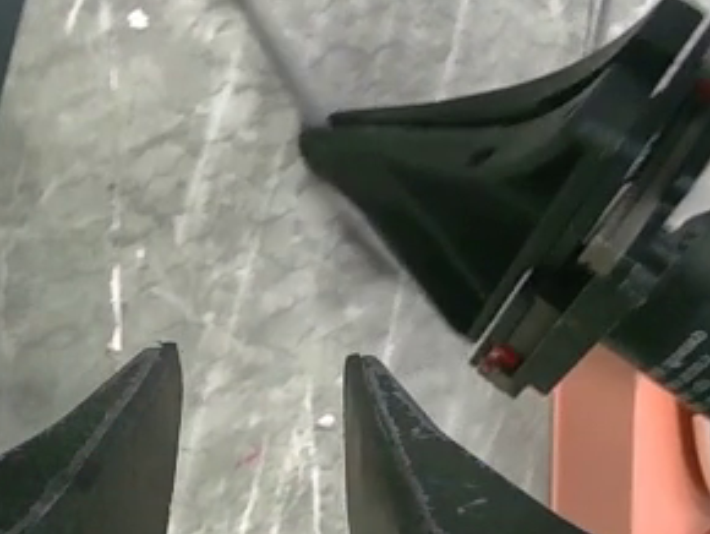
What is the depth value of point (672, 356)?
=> Around 22.9 centimetres.
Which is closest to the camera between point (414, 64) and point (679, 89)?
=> Point (679, 89).
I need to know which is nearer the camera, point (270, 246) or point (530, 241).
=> Point (530, 241).
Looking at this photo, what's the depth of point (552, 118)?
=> Around 23.3 centimetres.
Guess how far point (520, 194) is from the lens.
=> Around 23.3 centimetres.
